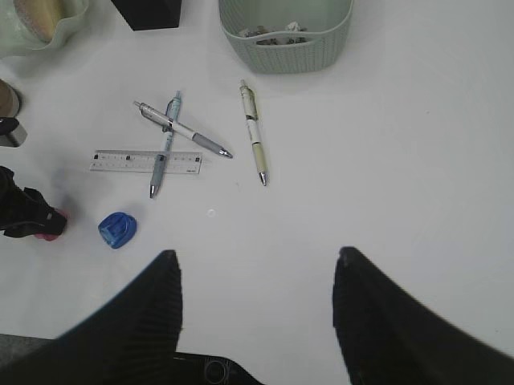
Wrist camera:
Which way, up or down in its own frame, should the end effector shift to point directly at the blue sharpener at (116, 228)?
down
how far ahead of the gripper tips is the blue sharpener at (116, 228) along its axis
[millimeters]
314 mm
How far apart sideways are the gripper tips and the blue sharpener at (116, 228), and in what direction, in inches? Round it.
left: 6 in
